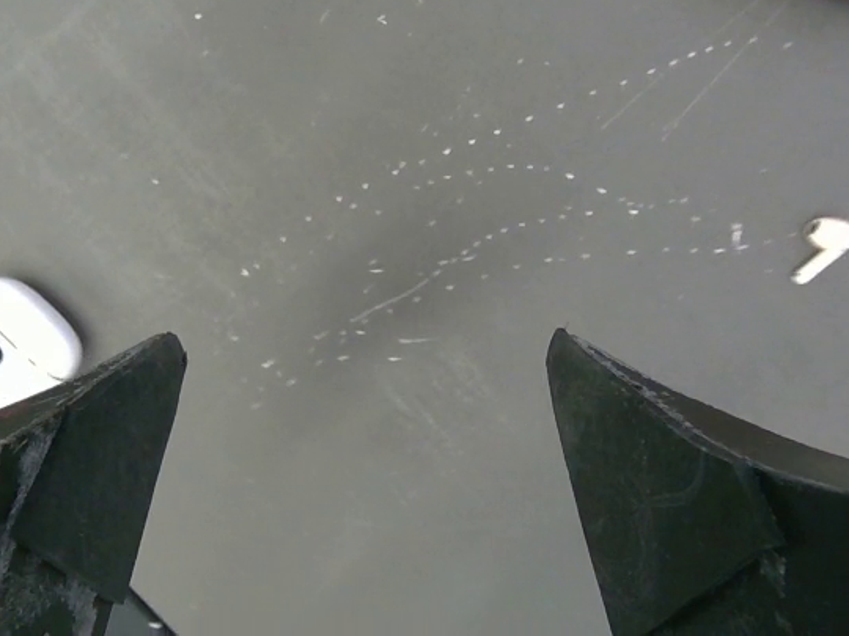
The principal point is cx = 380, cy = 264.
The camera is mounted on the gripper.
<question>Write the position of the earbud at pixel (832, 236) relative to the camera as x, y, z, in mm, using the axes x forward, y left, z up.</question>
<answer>(269, -200, 12)</answer>
